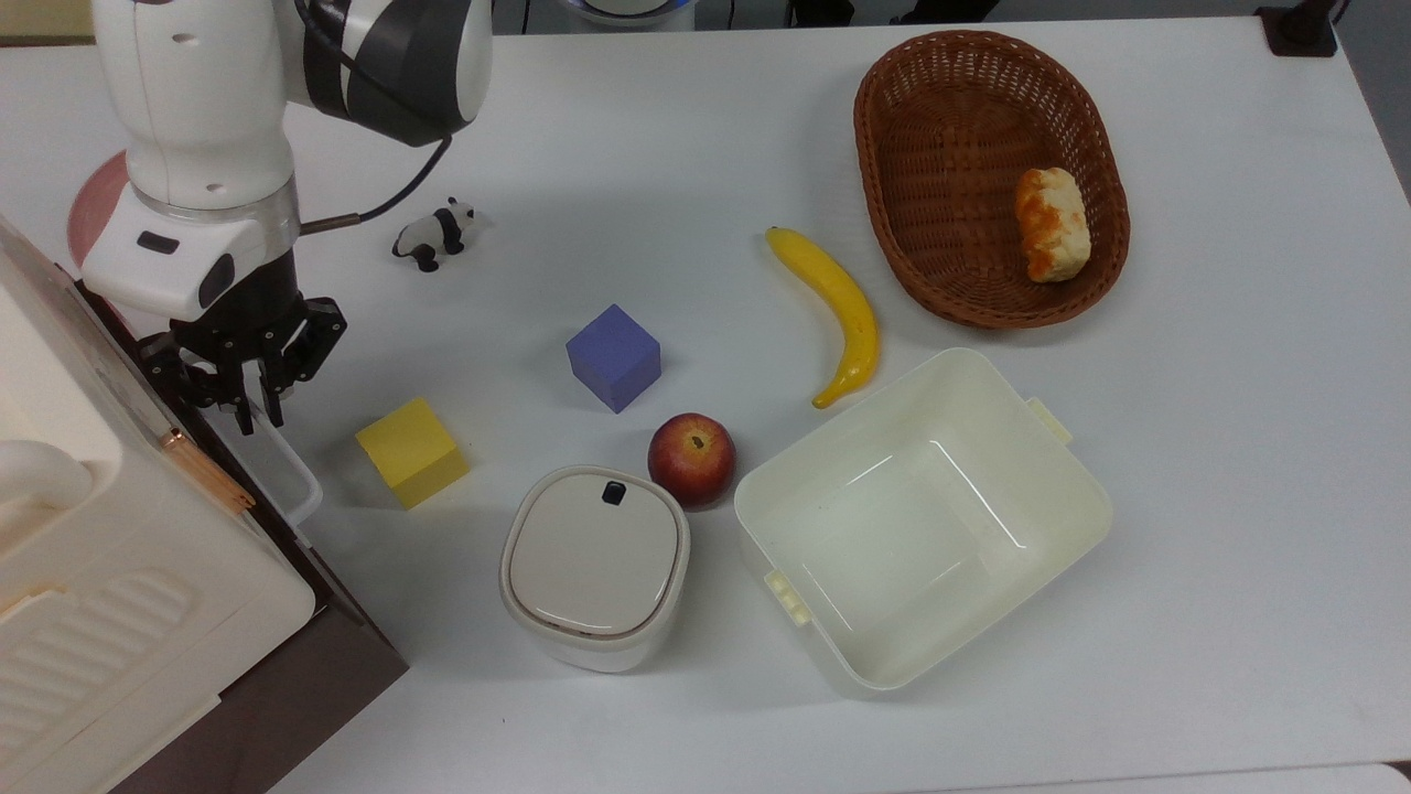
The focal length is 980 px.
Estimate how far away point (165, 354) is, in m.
0.640
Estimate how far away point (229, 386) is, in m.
0.678
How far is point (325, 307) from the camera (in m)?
0.693
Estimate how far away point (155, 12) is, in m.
0.460
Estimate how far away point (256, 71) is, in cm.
50.2
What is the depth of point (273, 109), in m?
0.527
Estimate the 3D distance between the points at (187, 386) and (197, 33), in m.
0.272
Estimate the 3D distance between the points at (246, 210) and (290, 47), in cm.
9.4
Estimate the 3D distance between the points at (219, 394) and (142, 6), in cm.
29.9
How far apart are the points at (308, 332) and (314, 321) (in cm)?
1.7
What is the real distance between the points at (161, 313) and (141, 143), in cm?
8.9
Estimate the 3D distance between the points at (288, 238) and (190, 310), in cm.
8.2
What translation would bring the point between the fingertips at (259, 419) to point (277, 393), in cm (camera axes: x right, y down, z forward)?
2.5, -2.0, -2.7
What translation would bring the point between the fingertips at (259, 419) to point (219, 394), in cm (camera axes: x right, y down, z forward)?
-0.6, -1.9, -4.8
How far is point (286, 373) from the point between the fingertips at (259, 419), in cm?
5.5
